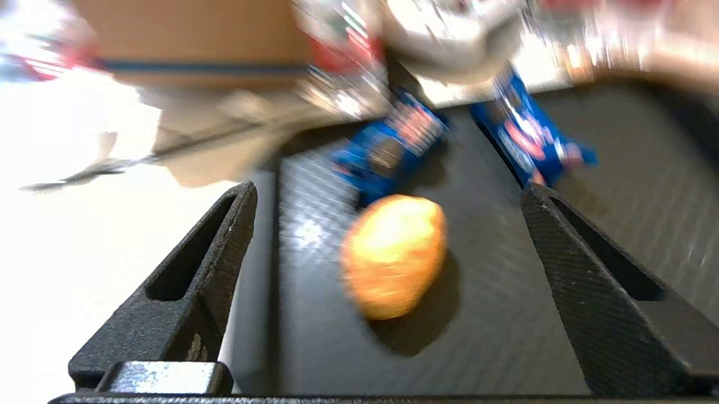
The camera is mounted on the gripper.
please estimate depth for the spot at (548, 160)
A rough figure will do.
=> 32 cm
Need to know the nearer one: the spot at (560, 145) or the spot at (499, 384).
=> the spot at (499, 384)
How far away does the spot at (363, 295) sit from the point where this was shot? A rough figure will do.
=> 26 cm
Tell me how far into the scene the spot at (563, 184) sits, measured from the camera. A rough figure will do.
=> 35 cm
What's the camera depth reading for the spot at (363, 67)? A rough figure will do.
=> 40 cm
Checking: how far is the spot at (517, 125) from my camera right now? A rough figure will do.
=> 35 cm
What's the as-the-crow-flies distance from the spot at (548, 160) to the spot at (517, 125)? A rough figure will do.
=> 5 cm
